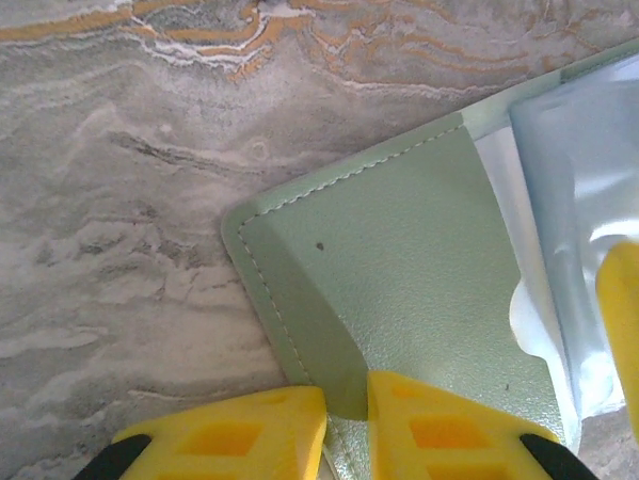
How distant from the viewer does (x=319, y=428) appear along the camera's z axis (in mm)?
81

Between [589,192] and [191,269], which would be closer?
[191,269]

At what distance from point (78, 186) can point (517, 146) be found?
9.2 cm

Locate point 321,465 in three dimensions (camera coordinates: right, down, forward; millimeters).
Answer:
(0, 46, 86)

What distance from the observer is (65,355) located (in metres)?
0.06

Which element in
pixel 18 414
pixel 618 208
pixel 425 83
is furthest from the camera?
pixel 618 208

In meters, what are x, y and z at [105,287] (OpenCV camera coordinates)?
(-0.033, 0.007, 0.066)

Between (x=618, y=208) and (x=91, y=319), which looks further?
(x=618, y=208)

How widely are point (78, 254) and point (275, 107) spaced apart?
40mm

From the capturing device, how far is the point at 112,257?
66 millimetres

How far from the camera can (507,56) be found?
0.10 metres

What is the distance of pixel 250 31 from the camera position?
0.07 metres

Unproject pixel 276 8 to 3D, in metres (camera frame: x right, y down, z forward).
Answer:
(-0.007, -0.040, 0.072)

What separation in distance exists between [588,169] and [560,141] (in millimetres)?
12

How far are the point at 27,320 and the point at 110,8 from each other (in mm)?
48

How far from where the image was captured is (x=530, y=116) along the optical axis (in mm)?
99

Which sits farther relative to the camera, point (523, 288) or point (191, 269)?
point (523, 288)

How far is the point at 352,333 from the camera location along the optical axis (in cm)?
8.5

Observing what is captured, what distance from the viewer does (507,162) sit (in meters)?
0.10

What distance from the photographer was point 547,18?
101 millimetres

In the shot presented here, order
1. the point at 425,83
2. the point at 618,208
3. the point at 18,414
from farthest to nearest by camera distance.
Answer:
the point at 618,208 → the point at 425,83 → the point at 18,414

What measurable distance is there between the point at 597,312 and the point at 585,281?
1.0 cm

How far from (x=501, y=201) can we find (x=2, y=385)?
101 mm
